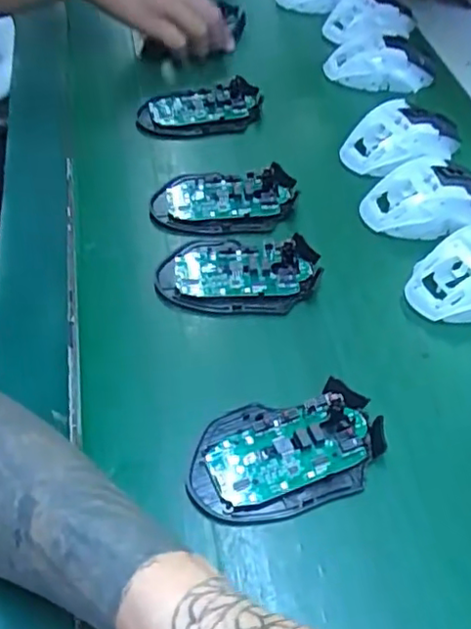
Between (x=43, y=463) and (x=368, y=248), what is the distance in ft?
1.002

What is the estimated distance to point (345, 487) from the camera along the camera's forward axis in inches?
13.50

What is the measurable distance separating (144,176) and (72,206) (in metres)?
0.069

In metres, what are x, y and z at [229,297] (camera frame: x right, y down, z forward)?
(-0.004, -0.011, 0.441)

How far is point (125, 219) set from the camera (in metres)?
0.514

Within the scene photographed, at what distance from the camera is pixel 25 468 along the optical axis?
10.85 inches

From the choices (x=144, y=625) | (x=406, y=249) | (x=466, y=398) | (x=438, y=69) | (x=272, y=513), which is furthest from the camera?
(x=438, y=69)

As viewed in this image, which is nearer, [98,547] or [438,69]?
[98,547]

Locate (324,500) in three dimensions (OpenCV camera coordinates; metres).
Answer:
(0.051, 0.106, 0.338)

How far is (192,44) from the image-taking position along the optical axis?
0.660 metres

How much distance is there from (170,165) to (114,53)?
0.246m

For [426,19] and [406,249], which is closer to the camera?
[406,249]

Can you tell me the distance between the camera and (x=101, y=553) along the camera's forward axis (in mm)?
240

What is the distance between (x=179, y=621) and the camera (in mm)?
217

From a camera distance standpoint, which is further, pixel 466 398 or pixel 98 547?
pixel 466 398

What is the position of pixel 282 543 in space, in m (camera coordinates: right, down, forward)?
(0.026, 0.124, 0.321)

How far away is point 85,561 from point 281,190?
0.358 meters

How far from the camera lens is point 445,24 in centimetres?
75.2

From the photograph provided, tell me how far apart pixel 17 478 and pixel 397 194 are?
0.365 m

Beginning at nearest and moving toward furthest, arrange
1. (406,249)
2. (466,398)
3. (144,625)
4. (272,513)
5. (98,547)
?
(144,625) → (98,547) → (272,513) → (466,398) → (406,249)

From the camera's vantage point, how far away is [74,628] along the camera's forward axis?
0.959ft

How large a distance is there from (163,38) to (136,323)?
1.190 ft

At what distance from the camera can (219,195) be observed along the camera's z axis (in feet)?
1.687
